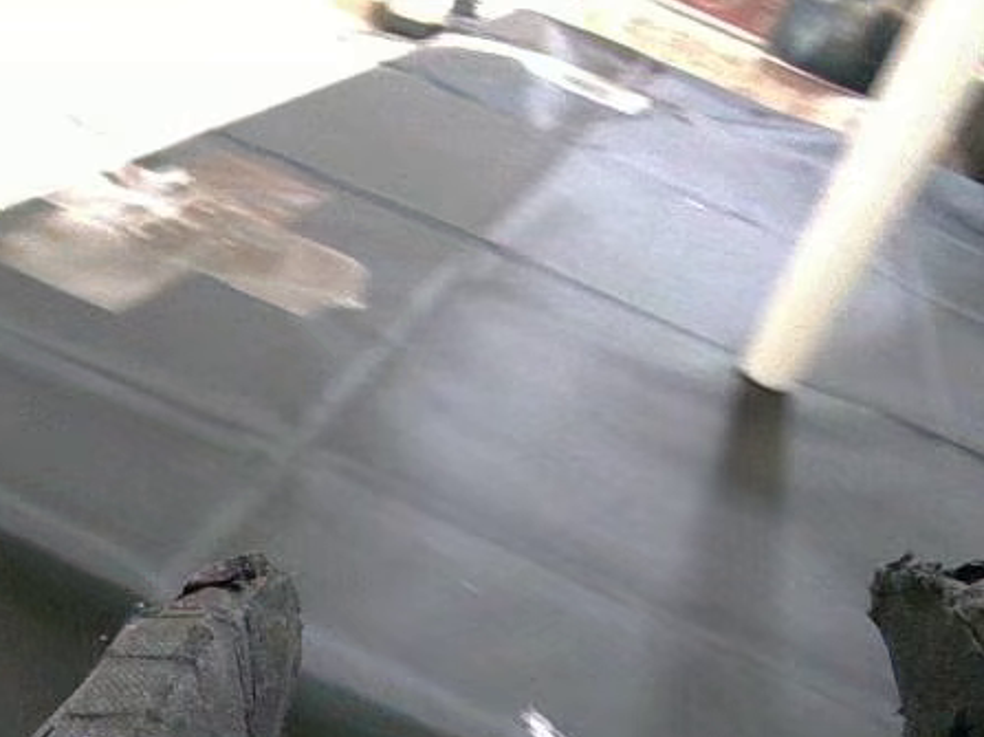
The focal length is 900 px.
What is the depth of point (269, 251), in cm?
35.5
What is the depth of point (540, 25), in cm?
81.4
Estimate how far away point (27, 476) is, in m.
0.233
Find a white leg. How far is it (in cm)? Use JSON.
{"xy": [916, 115], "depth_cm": 31.0}
